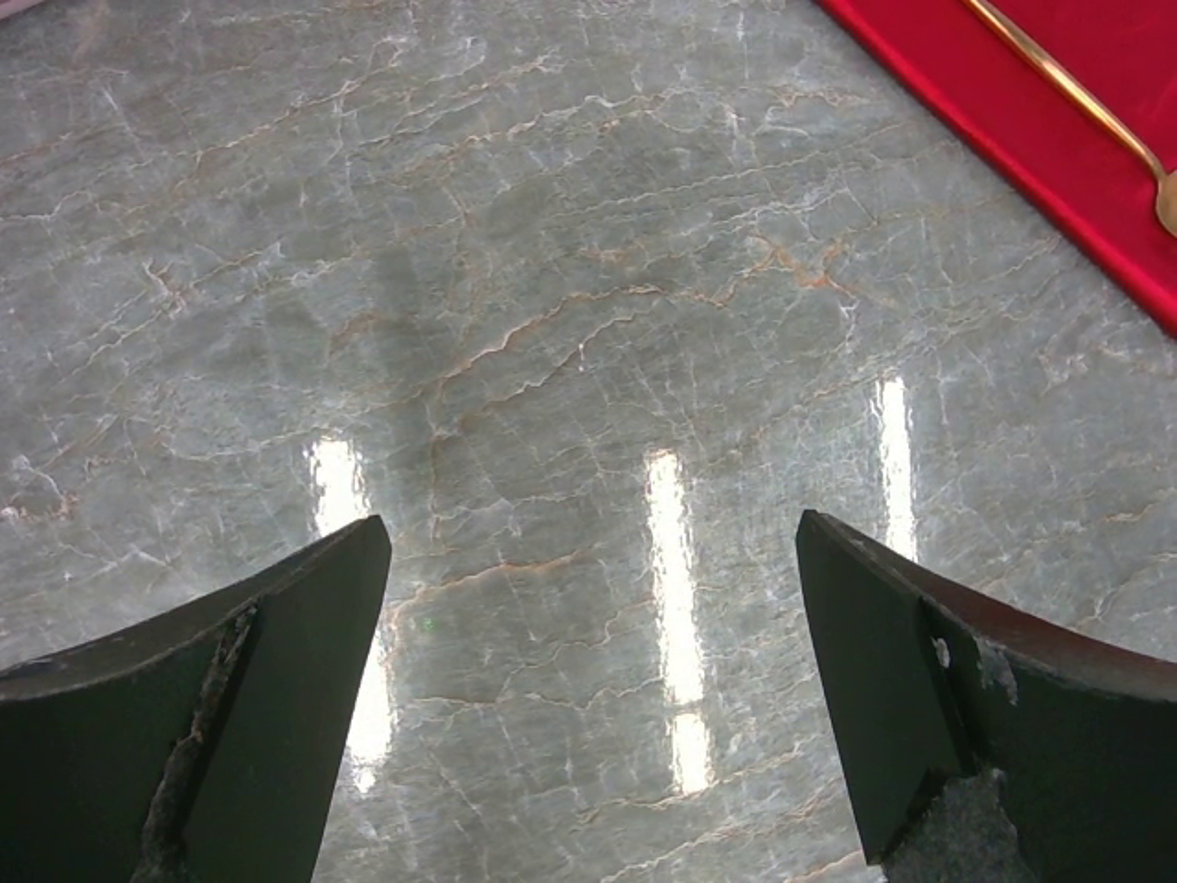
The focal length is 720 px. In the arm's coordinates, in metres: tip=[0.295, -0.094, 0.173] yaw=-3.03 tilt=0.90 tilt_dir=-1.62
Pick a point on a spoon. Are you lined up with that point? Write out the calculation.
Spoon: pixel (1109, 118)
Going straight down, the gripper lands at: (521, 489)
Error right in the picture ≈ 0.292 m
Error up in the picture ≈ 0.180 m
Picture right, in the arm's axes = (cos(yaw), sin(yaw)) = (cos(-3.03), sin(-3.03)) = (-0.994, -0.111)
Picture up, in the arm's axes = (-sin(yaw), cos(yaw)) = (0.111, -0.994)
Move = error right · picture right + error up · picture up = 0.292 · (-0.994, -0.111) + 0.180 · (0.111, -0.994) = (-0.270, -0.211) m
Target = tip + move = (0.295, -0.094) + (-0.270, -0.211) = (0.025, -0.305) m
Distance to move = √((-0.270)² + (-0.211)²) = 0.343 m
Lined up (within 0.02 m)? 0.343 ≥ 0.02, so no
